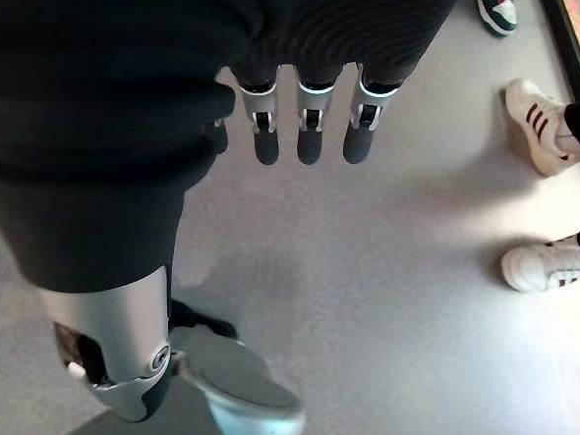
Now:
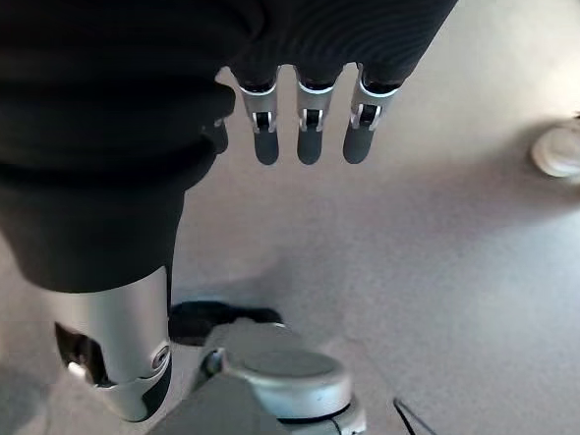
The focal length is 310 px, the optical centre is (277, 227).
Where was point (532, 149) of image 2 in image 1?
[502, 258]
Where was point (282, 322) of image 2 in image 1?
[240, 340]
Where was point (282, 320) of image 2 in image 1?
[238, 338]
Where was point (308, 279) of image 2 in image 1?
[275, 307]
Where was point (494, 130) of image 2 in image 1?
[477, 229]
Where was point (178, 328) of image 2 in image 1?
hidden
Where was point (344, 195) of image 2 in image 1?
[334, 239]
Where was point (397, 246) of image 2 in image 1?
[365, 304]
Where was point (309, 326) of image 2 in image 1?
[260, 353]
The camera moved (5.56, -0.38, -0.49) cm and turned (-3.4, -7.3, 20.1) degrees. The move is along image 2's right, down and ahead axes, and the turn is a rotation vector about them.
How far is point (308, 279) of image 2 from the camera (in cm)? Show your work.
Match in image 1: (275, 307)
Lens distortion: small
Corrected for the turn = (275, 307) rotated by (3.4, 7.3, -20.1) degrees = (338, 278)
Parallax in x = 338 - 308 = 30 px
Pixels from centre = 338 - 277 = 61 px
Depth = (focal length * move right - pixels from centre * move ahead) / parallax = (310 * 5.56 - 61 * (-0.49)) / 30 = (1723.6 - (-29.89)) / 30 = 1753.49 / 30 = 58.4 cm
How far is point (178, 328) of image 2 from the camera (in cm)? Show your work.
Match in image 1: hidden, so can't triangulate
Depth by eye: about 53.2 cm
